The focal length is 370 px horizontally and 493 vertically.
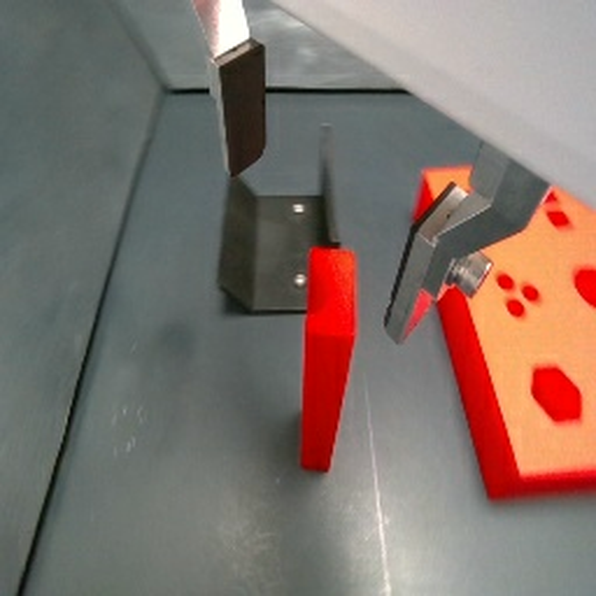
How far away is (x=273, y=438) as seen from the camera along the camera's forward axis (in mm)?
297

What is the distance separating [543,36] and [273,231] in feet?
1.121

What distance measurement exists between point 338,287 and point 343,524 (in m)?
0.158

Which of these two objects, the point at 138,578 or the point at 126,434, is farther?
the point at 126,434

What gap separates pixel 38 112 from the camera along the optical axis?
369 mm

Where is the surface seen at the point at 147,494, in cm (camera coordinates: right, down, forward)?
(-11.0, 11.2, 27.8)

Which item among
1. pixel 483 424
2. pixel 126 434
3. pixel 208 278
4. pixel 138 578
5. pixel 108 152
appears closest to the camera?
pixel 138 578

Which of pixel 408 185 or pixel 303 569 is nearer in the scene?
pixel 303 569

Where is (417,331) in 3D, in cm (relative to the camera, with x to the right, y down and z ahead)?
(11.9, 2.2, 34.1)

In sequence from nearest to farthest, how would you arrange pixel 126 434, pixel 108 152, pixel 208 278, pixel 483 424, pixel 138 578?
pixel 138 578 → pixel 483 424 → pixel 126 434 → pixel 208 278 → pixel 108 152

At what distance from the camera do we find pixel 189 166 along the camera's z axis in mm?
452

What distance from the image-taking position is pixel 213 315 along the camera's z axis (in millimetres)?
352

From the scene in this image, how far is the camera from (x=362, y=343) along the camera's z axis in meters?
0.336

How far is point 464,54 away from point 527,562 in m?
0.291

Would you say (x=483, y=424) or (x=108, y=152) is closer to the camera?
(x=483, y=424)

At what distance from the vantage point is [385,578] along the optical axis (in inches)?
9.89

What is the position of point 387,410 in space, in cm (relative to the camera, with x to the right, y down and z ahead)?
(8.1, 7.0, 30.7)

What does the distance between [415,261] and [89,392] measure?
12.00 inches

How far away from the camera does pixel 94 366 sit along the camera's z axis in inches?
12.90

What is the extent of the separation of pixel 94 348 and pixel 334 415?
24.1 centimetres

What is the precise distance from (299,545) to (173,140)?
39.4 centimetres

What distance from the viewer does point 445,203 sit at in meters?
0.105

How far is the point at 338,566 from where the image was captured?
0.255 m
